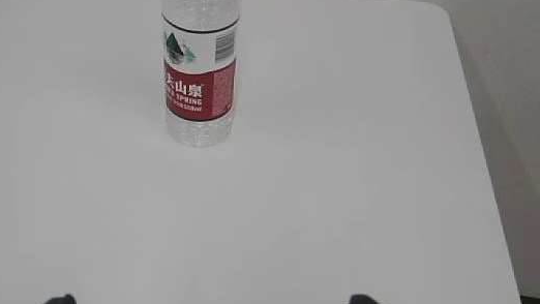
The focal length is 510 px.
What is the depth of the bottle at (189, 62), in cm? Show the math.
True span ≈ 6.0 cm
Edges: (163, 62), (235, 62)
Span in the image = 235 − 163 = 72 px
Depth = focal length × true span / span in the image = 510 × 6.0 / 72 = 42.5 cm
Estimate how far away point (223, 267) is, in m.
0.400
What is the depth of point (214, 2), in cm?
37.6
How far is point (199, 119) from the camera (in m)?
0.454
